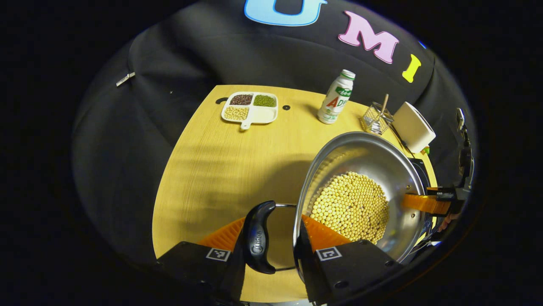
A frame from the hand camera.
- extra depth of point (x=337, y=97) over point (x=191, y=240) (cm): 12.7
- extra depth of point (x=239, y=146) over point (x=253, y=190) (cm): 5.7
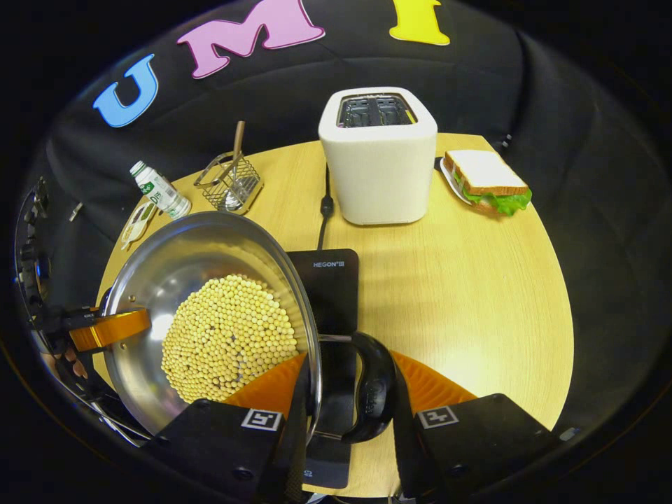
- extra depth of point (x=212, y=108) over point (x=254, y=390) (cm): 36.3
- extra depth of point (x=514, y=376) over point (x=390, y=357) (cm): 4.4
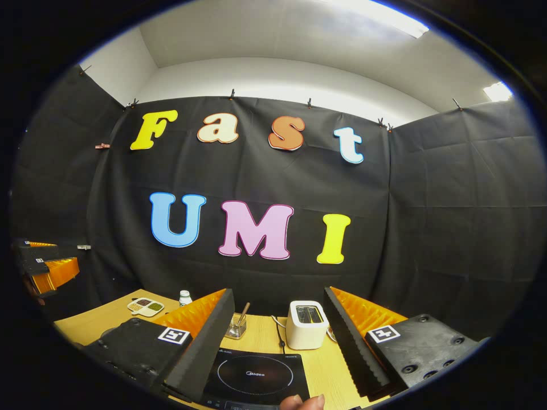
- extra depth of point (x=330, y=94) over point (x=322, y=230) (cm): 25.2
